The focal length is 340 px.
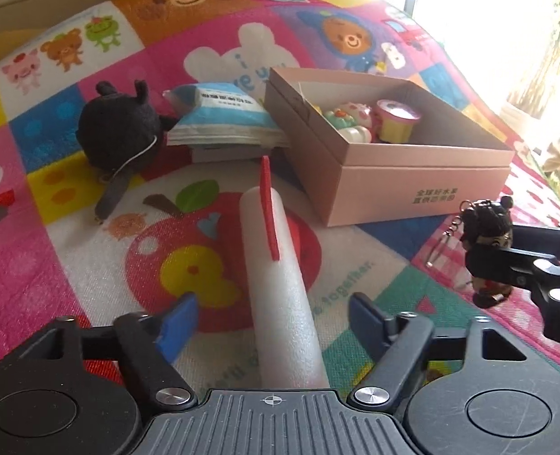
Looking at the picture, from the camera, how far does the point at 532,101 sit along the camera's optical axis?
4.175 ft

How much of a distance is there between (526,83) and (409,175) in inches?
67.49

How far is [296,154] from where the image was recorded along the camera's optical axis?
29.2 cm

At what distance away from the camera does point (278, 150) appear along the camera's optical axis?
33.7 cm

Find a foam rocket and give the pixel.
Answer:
(280, 280)

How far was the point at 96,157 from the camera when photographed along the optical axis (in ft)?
0.82

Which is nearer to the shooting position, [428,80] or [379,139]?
[379,139]

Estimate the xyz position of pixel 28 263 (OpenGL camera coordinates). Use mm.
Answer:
(-173, -27, -185)

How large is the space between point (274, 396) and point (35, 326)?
0.545 ft

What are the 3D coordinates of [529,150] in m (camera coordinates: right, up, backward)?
(0.481, 0.143, -0.506)

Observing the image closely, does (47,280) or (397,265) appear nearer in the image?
(47,280)

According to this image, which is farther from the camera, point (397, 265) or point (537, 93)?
point (537, 93)

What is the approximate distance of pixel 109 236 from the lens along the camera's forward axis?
217 millimetres

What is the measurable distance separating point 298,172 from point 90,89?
266mm

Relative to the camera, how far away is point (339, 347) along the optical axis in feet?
0.57

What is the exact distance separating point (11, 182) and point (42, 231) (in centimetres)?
10.3

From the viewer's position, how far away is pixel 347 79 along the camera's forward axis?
1.236 feet

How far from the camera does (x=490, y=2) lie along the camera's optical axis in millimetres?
1457
